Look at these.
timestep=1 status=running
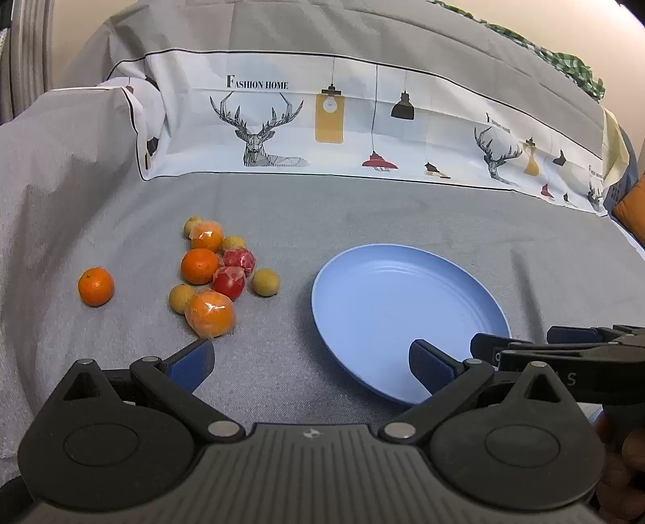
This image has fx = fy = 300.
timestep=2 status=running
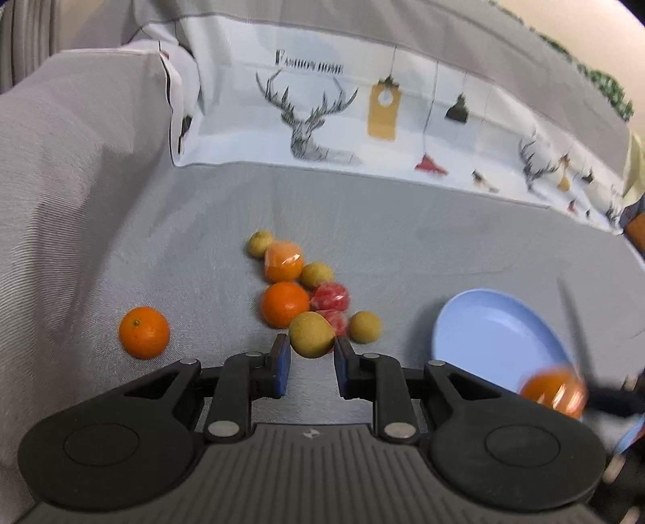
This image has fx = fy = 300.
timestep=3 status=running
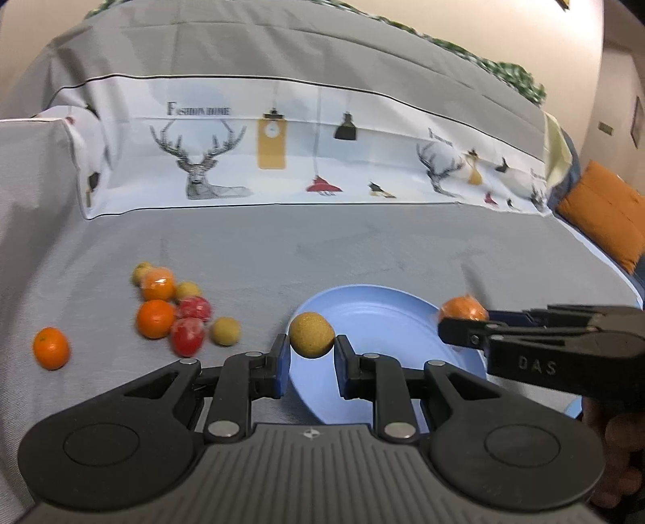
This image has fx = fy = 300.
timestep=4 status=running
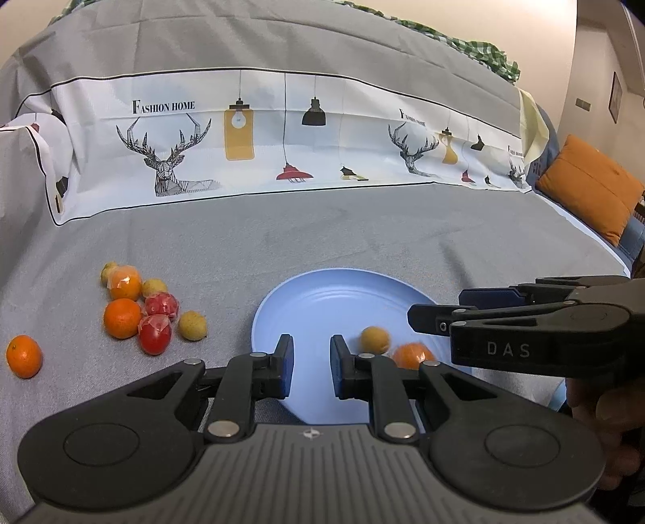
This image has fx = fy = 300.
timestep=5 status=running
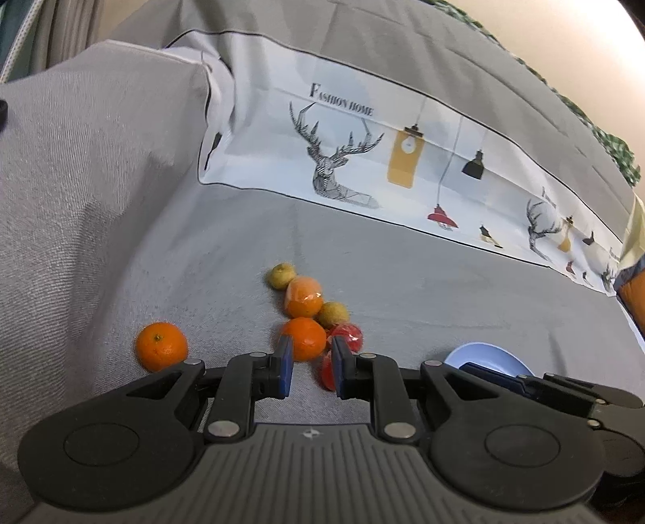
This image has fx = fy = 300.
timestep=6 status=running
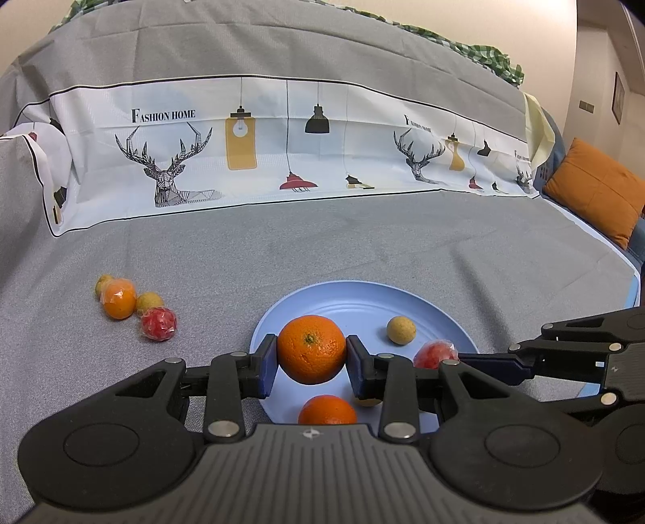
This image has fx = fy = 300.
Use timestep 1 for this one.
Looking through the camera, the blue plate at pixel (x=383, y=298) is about 11.7 in away.
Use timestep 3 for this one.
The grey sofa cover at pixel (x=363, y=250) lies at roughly 17.7 in from the camera.
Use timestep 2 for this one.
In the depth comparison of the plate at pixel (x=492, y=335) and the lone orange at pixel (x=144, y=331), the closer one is the lone orange.
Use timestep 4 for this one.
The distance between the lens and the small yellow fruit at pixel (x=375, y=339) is 9.7 in.
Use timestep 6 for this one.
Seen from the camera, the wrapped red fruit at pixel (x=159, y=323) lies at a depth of 8.9 in.
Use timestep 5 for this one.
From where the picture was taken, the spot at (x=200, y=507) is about 1.4 in away.
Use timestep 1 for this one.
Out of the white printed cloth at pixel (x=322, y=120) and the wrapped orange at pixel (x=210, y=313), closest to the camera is the wrapped orange.
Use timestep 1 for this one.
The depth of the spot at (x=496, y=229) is 18.3 in.
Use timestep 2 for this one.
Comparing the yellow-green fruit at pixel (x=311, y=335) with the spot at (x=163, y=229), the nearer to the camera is the yellow-green fruit at pixel (x=311, y=335).
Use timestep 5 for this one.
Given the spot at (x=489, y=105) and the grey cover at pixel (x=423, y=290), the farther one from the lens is the spot at (x=489, y=105).
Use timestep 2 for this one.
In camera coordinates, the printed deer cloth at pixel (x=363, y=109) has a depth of 20.1 in.
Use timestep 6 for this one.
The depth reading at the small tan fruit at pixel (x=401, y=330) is 10.4 in.
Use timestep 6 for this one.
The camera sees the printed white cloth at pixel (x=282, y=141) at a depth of 23.2 in.
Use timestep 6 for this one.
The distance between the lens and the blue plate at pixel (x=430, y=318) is 11.3 in.
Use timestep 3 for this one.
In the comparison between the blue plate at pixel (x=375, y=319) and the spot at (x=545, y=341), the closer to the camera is the spot at (x=545, y=341).
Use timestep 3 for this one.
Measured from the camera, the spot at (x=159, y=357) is 9.1 in away.
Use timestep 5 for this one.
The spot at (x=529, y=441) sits 1.8 in from the camera.
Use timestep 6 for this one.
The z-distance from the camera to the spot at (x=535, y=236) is 23.0 in.
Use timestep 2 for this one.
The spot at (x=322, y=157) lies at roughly 18.8 in from the camera.
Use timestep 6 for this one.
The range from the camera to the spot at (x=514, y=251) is 19.2 in.
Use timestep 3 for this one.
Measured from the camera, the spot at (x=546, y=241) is 27.4 in away.
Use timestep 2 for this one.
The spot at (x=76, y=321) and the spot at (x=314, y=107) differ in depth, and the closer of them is the spot at (x=76, y=321).
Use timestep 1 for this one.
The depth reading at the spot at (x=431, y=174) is 24.0 in.
